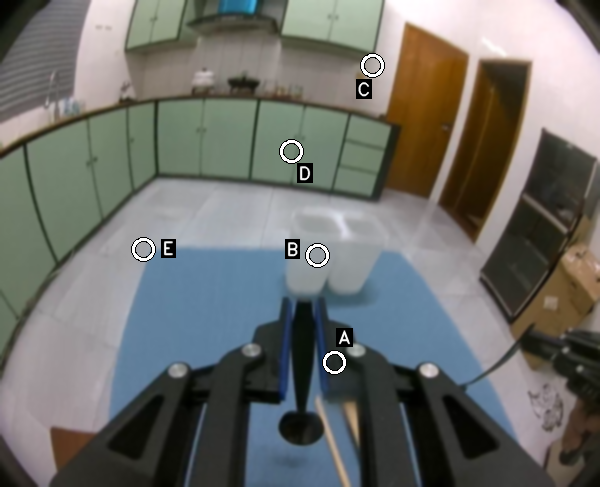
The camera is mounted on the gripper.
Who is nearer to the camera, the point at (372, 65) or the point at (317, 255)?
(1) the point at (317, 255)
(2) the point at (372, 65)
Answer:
(1)
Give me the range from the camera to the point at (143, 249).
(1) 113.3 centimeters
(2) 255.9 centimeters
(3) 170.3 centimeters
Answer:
(1)
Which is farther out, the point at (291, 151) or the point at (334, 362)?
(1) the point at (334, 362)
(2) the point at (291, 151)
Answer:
(2)
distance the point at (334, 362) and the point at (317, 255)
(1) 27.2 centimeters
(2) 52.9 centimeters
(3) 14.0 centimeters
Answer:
(1)
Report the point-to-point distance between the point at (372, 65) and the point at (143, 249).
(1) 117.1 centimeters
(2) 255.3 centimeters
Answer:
(2)
